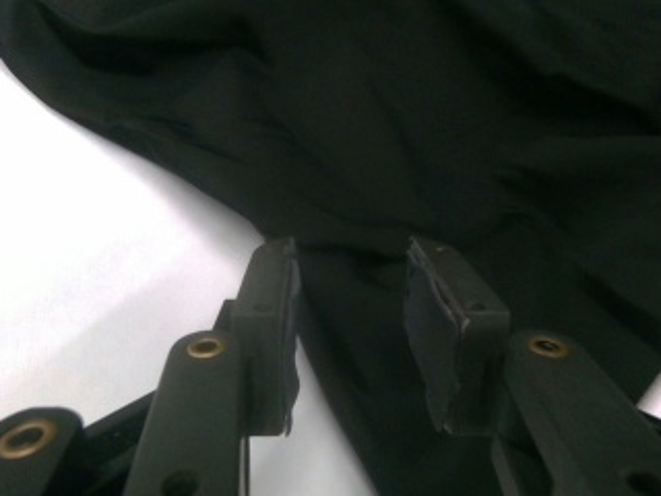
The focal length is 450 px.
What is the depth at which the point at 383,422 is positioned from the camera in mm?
106

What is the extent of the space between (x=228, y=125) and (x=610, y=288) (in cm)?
15.1

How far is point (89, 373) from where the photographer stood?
0.126 metres

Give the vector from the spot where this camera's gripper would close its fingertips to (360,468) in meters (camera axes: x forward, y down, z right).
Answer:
(0.010, 0.053, 0.004)

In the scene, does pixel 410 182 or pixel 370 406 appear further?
pixel 410 182

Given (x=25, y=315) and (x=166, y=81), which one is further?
(x=166, y=81)

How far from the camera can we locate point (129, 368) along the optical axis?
12.9cm

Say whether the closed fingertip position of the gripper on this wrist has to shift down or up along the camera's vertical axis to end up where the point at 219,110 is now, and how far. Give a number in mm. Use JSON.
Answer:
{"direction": "up", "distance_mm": 59}

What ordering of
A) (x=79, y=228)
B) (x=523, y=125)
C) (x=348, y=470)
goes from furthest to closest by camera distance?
(x=523, y=125), (x=79, y=228), (x=348, y=470)

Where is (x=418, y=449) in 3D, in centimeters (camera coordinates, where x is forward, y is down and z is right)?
(10.4, 4.6, 2.0)

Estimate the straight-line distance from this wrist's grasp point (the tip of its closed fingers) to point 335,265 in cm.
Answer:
2.2

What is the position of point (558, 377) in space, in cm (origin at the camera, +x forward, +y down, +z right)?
(6.3, 1.8, 3.1)

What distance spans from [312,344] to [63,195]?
104mm

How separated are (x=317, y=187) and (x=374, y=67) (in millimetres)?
70

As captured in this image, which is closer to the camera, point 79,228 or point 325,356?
point 325,356

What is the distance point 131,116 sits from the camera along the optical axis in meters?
0.168

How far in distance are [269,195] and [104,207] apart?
0.060 metres

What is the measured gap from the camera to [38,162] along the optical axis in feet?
0.510

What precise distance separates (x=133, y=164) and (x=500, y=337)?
0.469ft

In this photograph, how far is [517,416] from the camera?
0.063 m

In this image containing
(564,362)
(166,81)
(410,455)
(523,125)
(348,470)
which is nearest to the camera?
(564,362)

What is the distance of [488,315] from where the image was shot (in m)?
0.072

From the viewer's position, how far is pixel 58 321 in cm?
13.1

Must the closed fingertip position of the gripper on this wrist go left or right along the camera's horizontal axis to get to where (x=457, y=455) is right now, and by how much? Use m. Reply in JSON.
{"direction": "right", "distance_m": 0.026}

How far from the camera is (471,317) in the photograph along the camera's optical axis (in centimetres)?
7.2

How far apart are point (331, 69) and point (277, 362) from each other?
144 mm

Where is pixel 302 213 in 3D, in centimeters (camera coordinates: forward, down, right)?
(14.3, -1.1, -0.9)
